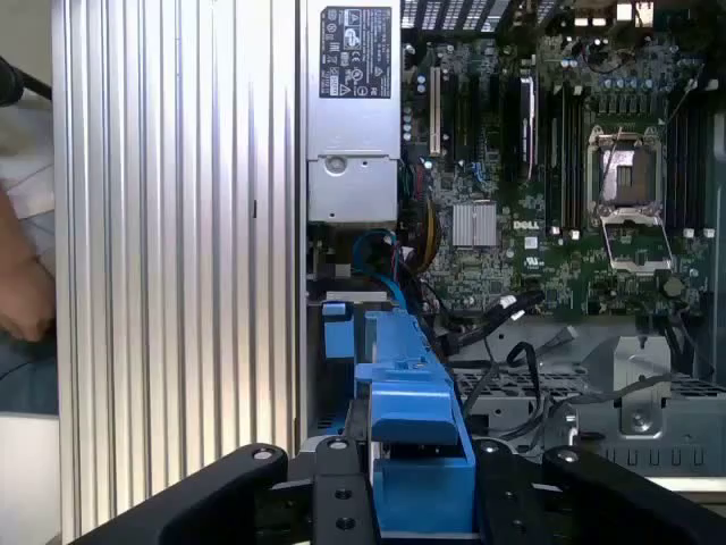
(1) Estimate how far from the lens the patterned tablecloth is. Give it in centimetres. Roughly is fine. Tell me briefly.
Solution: I'd need a view that shows the patterned tablecloth, and this one doesn't.
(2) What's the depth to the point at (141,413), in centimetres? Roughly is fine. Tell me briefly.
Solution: Somewhere near 49 cm.
